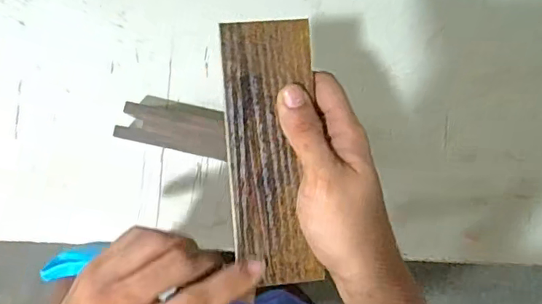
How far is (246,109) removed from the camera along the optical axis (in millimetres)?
333

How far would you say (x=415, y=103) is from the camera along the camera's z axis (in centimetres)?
68.3

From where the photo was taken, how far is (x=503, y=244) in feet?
2.176

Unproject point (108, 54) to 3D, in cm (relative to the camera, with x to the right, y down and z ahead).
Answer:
(-21.1, -12.8, 66.6)

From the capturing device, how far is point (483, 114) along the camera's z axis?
2.197 ft

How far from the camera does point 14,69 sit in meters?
0.657

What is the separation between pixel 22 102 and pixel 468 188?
59.0cm

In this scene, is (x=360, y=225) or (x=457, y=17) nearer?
(x=360, y=225)

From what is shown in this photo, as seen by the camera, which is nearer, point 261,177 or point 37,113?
point 261,177

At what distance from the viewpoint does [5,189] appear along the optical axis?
0.653 metres

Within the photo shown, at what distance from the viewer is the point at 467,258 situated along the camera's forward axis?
668 mm

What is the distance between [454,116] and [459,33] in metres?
0.108

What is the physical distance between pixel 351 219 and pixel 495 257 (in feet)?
1.455

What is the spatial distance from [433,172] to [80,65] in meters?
0.488

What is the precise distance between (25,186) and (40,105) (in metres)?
0.107

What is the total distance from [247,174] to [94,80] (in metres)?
0.405

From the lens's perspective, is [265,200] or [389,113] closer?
[265,200]

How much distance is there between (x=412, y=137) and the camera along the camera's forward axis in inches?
27.19

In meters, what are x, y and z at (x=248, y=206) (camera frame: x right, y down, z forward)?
(-0.015, 0.037, 0.340)

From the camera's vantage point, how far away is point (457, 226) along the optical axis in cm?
67.4

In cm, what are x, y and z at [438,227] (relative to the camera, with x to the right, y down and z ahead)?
(22.3, 10.0, 68.1)
